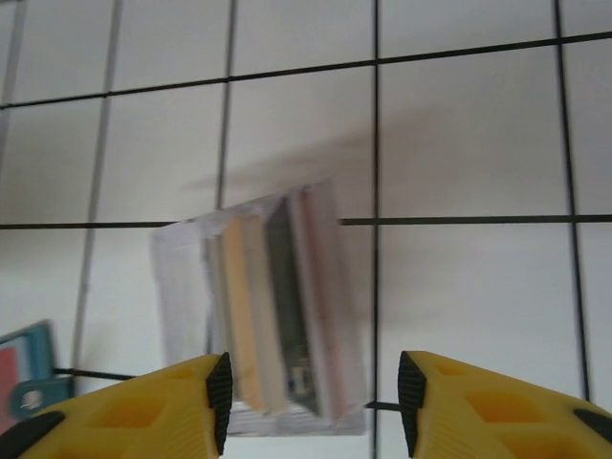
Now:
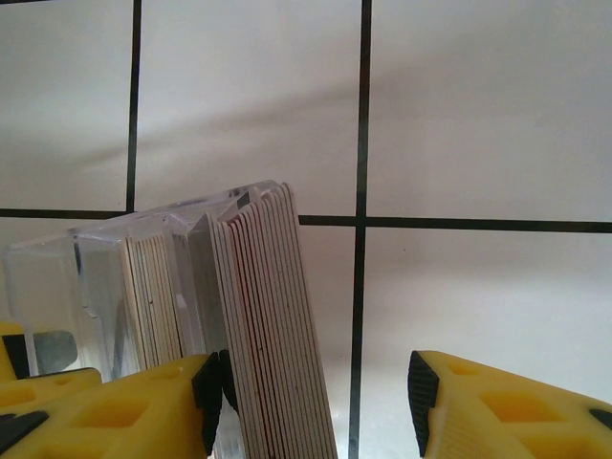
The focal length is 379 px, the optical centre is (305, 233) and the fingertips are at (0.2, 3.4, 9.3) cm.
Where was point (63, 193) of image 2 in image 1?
[175, 210]
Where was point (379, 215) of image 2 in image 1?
[387, 217]
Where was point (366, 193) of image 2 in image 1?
[378, 202]
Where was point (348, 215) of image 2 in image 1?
[366, 217]
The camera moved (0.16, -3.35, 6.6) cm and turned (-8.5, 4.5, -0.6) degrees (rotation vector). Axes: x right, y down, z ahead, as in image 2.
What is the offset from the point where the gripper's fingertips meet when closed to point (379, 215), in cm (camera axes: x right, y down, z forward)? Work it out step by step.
Match in image 1: (387, 217)
Lens distortion: small
Without the rotation = (387, 217) rotated by (8.5, -4.5, 0.6) degrees = (358, 161)
Shift in y = 161 - 215 = -54 px
Pixels from centre = 161 - 233 = -72 px
Depth = (focal length * move down - pixels from centre * move ahead) / shift = (379 * (-3.35) - (-72) * 6.6) / (-54) = (-1269.65 - (-475.2)) / (-54) = -794.45 / (-54) = 14.7 cm
Right of the camera = (x - centre x) * depth / focal length = (379 - 305) * 14.7 / 379 = 2.9 cm
Down from the camera = (y - centre y) * depth / focal length = (215 - 233) * 14.7 / 379 = -0.7 cm
Offset = (right, down, depth) - fingertips = (2.9, -0.7, 14.7) - (0.2, 3.4, 9.3) = (2.7, -4.1, 5.4) cm
Is that point where the fingertips would close? no
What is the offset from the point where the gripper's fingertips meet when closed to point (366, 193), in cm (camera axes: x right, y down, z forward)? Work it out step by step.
Match in image 1: (378, 202)
Lens distortion: small
Without the rotation = (378, 202) rotated by (8.5, -4.5, 0.6) degrees = (349, 146)
Shift in y = 146 - 193 = -47 px
Pixels from centre = 146 - 233 = -87 px
Depth = (focal length * move down - pixels from centre * move ahead) / shift = (379 * (-3.35) - (-87) * 6.6) / (-47) = (-1269.65 - (-574.2)) / (-47) = -695.45 / (-47) = 14.8 cm
Right of the camera = (x - centre x) * depth / focal length = (366 - 305) * 14.8 / 379 = 2.4 cm
Down from the camera = (y - centre y) * depth / focal length = (193 - 233) * 14.8 / 379 = -1.6 cm
Offset = (right, down, depth) - fingertips = (2.4, -1.6, 14.8) - (0.2, 3.4, 9.3) = (2.2, -5.0, 5.5) cm
Is that point where the fingertips would close? no
